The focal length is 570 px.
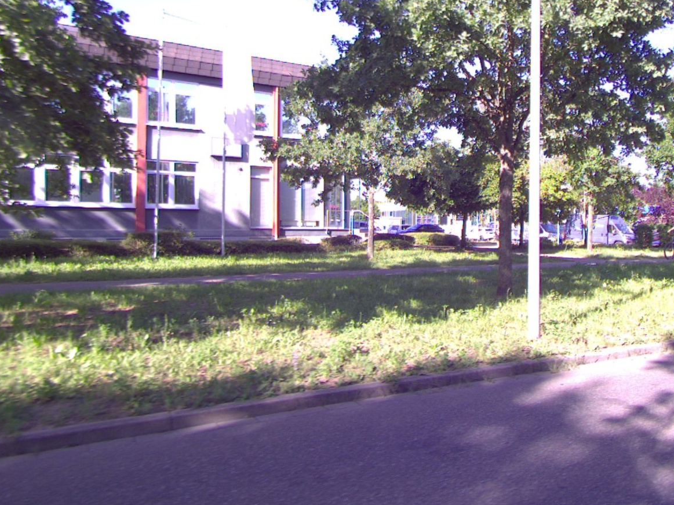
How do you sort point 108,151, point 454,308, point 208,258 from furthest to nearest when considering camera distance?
point 208,258, point 454,308, point 108,151

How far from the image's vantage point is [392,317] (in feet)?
27.6

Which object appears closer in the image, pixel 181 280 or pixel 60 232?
pixel 181 280

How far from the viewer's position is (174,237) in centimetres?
2015

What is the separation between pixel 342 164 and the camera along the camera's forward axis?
21.2 meters

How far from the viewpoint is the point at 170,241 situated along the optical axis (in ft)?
65.9

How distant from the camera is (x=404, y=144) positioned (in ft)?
66.5

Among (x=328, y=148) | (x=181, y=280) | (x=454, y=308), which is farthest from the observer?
(x=328, y=148)

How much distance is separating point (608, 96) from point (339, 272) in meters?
7.67

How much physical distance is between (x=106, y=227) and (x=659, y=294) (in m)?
20.5

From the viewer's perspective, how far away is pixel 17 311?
9.21 metres

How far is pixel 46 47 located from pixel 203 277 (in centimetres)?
928

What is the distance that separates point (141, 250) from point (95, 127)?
48.1 feet

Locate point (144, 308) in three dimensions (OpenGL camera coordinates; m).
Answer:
(-3.00, -0.84, -9.25)

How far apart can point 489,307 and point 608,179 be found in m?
18.8

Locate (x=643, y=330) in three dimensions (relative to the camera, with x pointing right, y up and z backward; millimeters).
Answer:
(4216, -1038, -7612)

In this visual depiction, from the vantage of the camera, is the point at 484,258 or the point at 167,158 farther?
the point at 167,158

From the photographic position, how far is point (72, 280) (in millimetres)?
13412

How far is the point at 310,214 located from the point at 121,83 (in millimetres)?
22066

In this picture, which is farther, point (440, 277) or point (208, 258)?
point (208, 258)

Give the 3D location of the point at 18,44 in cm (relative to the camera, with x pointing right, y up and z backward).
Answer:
(-260, 165, -482)

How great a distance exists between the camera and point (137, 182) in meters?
24.3

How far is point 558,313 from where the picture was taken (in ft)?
28.3
